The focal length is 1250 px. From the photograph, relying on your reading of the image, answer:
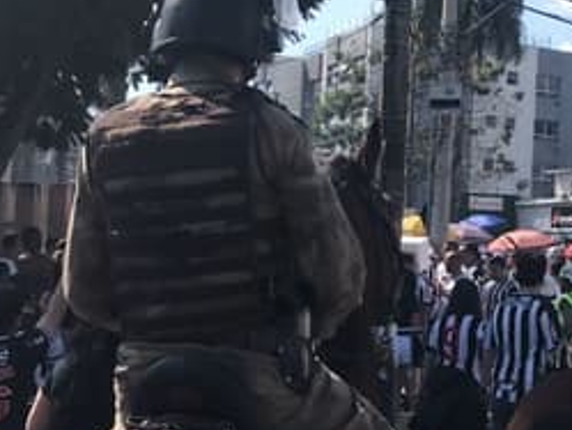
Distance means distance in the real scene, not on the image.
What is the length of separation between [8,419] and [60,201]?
641 inches

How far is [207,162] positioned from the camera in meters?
3.03

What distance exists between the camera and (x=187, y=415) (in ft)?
10.1

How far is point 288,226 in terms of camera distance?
10.3 feet

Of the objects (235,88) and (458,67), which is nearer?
(235,88)

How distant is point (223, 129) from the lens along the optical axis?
9.97 ft

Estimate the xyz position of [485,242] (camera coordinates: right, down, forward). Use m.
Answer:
(3.40, 0.47, 21.11)

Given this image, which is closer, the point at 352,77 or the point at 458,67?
the point at 458,67

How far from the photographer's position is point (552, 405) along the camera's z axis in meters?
4.08

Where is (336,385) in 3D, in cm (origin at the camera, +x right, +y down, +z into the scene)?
(13, 44, 325)

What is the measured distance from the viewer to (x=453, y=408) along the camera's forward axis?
9.13 meters

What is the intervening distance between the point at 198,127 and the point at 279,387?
0.66m

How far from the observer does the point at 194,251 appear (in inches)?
120

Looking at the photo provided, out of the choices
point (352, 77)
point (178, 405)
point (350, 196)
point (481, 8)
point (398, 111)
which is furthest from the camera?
point (352, 77)

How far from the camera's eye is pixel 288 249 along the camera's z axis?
317 cm

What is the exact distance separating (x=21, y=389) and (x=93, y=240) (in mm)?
3872

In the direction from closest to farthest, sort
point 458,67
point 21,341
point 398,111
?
point 21,341
point 398,111
point 458,67

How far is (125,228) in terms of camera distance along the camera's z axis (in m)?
3.12

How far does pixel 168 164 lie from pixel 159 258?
23cm

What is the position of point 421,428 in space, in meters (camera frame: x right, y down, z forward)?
(0.99, 1.56, 9.08)

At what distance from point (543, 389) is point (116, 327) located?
1593 mm

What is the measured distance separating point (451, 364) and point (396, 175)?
2.19m

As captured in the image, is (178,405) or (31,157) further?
(31,157)
